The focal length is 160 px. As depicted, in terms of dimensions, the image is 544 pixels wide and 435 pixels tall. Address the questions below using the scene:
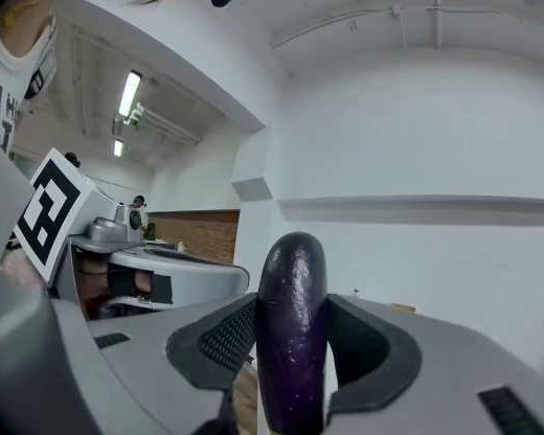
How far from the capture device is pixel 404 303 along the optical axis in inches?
29.10

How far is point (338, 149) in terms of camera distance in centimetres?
110.1

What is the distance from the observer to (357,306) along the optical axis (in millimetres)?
74

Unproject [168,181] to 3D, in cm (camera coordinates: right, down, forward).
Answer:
(-281.4, -96.3, 390.6)

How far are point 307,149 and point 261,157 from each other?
0.411m

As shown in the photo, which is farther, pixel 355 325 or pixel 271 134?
pixel 271 134

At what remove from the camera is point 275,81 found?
1513 mm

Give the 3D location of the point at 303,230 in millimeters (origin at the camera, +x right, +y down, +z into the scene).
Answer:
(274, 114, 1332)

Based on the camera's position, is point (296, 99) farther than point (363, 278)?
Yes

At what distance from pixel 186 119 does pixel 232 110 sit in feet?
8.394

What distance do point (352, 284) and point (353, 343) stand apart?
3.758 feet

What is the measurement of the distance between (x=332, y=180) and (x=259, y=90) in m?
1.187

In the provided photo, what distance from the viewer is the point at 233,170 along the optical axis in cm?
154.8

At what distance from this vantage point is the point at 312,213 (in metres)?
1.309

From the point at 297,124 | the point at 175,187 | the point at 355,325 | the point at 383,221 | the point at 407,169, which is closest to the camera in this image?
the point at 355,325

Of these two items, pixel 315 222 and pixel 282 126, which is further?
pixel 282 126

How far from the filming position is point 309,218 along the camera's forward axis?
1.322m

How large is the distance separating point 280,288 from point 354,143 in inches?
50.05

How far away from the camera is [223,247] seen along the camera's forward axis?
2.049 m

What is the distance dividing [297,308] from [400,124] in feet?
4.517

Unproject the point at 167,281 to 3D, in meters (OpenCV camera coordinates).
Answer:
(-0.066, 0.040, 0.087)

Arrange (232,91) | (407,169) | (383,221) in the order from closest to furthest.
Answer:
(407,169) → (383,221) → (232,91)

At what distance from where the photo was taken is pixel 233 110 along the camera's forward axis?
1.272m
